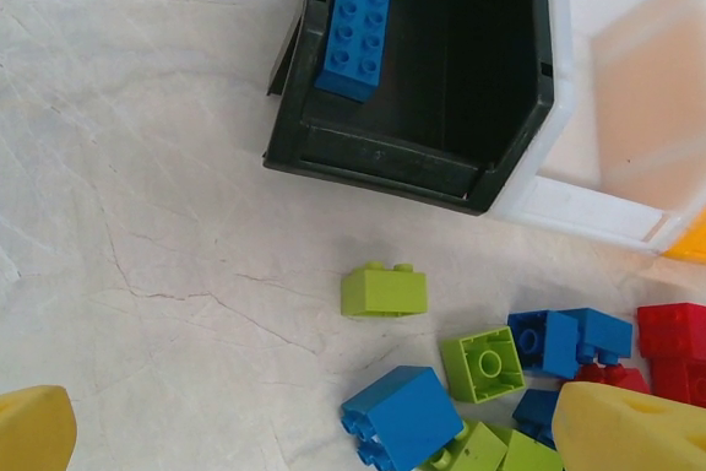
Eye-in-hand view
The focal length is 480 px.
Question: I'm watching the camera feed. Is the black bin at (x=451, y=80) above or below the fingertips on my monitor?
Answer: Above

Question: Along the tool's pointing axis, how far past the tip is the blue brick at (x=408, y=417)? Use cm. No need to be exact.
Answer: 9 centimetres

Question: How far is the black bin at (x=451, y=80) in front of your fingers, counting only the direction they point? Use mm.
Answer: 235 millimetres

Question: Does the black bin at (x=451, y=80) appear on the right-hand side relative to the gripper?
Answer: Yep

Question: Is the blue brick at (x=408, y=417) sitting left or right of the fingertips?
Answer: Right

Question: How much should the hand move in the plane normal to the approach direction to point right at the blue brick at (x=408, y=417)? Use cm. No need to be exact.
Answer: Right by 4 centimetres; down by 10 centimetres

